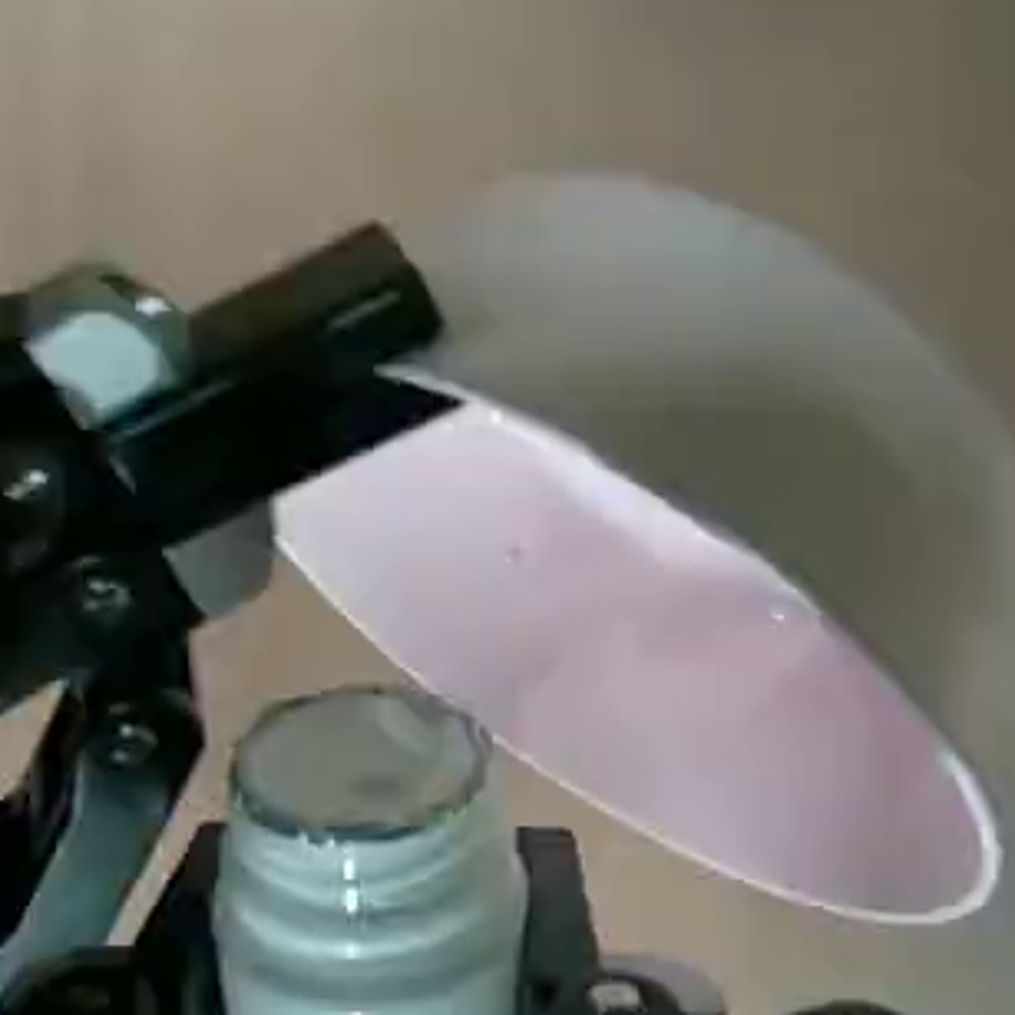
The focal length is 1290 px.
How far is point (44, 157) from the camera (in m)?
0.42
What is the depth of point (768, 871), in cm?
20.9
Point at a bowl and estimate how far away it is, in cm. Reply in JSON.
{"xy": [669, 692], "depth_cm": 22.7}
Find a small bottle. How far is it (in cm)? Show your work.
Pixel: (368, 1000)
Endpoints: (219, 967), (520, 967)
Apparent size = 520 − 219 = 301 px
True size ≈ 2.9 cm
Depth = focal length × true size / apparent size = 1290 × 2.9 / 301 = 12.4 cm
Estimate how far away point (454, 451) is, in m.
0.22
